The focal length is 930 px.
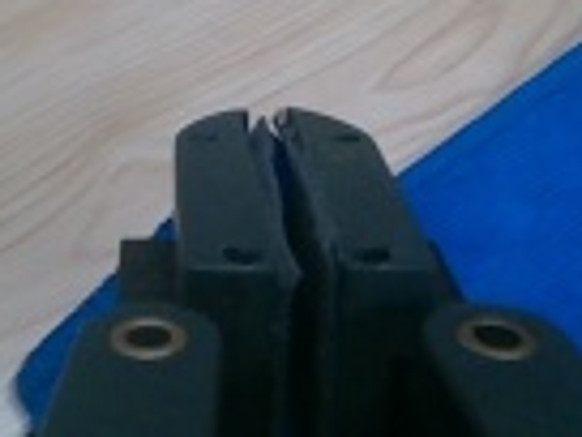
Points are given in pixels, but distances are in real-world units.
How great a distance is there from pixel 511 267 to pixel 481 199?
0.014 meters

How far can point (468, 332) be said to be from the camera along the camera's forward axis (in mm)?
77

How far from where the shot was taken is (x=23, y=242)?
0.166 metres

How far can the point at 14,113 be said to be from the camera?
17.6 centimetres

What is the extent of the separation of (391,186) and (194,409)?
0.038 metres

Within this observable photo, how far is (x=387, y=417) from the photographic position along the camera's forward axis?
0.276 ft

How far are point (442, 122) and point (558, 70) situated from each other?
1.06 inches

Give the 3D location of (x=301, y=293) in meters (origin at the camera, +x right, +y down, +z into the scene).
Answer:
(0.001, 0.007, 0.092)

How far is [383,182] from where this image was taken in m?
0.097

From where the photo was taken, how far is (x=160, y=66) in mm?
186

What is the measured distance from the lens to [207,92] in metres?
0.185

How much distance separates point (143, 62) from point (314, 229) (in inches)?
4.21

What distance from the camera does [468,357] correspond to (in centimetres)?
7.4

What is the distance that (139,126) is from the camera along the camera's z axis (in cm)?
18.0

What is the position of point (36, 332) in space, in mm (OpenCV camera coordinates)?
(-45, 20, 160)

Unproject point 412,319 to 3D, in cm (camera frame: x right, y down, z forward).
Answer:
(1.0, 0.8, 8.3)

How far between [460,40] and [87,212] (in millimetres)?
86
